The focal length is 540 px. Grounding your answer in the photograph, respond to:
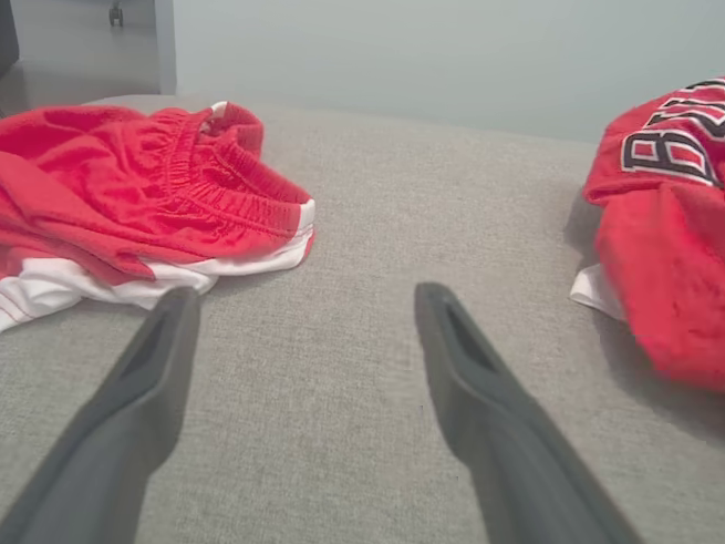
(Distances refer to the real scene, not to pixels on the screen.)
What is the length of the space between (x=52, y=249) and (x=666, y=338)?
277 mm

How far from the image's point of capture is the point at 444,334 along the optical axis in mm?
92

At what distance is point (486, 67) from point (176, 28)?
0.445 metres

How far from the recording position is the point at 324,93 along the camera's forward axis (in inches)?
30.84

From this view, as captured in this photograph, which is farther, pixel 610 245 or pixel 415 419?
pixel 610 245

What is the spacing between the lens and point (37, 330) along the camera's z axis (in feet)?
0.793

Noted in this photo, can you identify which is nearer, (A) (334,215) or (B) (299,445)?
(B) (299,445)

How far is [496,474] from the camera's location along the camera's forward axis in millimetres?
74

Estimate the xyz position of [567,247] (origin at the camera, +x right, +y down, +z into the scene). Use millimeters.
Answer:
(120, -15, 333)

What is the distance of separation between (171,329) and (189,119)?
320 mm

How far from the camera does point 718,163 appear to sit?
28.0 centimetres

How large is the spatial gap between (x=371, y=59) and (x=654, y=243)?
1.888ft

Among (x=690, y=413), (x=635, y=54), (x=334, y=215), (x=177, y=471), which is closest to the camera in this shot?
(x=177, y=471)

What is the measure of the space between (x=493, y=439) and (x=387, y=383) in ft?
0.560

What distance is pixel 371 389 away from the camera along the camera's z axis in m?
0.241

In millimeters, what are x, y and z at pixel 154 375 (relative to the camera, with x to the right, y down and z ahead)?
(-31, 15, 79)

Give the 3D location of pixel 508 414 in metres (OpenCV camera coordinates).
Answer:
(0.019, 0.019, 0.077)

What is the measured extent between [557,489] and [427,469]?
0.527 ft

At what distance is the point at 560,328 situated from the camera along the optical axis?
0.920 ft

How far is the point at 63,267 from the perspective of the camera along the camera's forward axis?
23.6cm

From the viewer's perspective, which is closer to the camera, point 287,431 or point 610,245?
point 287,431

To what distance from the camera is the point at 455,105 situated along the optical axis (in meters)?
0.783

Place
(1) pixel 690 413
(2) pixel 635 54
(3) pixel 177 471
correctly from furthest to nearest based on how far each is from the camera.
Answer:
1. (2) pixel 635 54
2. (1) pixel 690 413
3. (3) pixel 177 471
